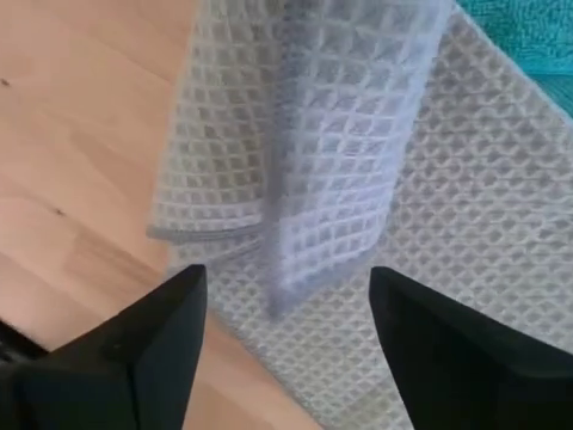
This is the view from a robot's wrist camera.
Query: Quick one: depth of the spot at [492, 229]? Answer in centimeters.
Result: 17.7 cm
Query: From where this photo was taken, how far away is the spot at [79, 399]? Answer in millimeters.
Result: 39 mm
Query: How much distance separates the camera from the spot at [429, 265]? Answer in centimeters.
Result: 18.6 cm
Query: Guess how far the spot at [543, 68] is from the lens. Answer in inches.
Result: 6.5 in
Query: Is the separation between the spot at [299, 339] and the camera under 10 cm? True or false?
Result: False
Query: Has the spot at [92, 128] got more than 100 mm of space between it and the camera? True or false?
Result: True
